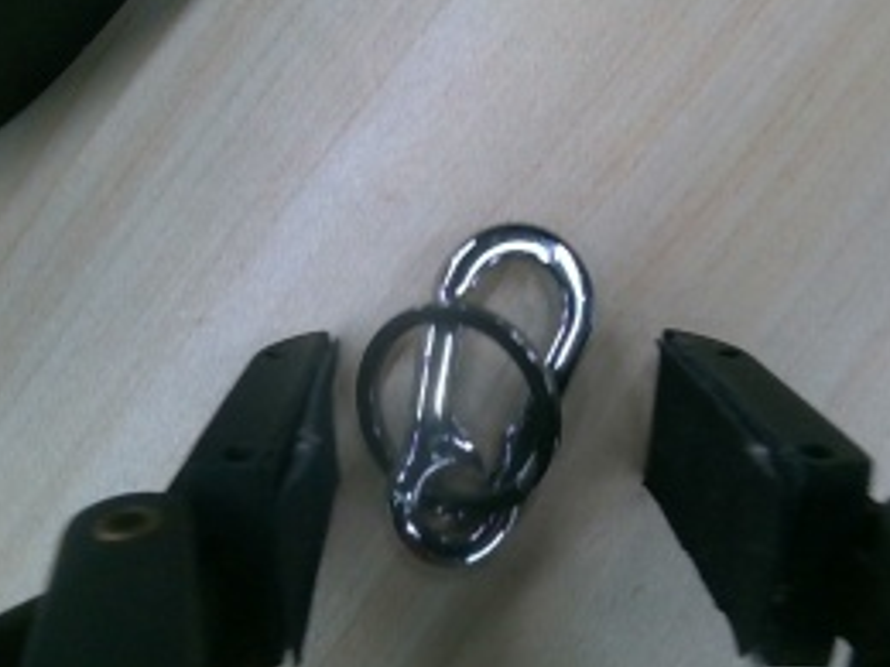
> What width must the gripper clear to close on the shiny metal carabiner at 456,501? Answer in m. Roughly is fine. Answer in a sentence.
From the image, the width of the shiny metal carabiner at 456,501 is estimated at 0.03 m.
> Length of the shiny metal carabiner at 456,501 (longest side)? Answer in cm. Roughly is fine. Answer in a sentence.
Measured end to end, the shiny metal carabiner at 456,501 is approximately 5 cm.
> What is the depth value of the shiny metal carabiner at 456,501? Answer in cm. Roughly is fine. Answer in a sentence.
From the lens, the shiny metal carabiner at 456,501 is about 11 cm away.
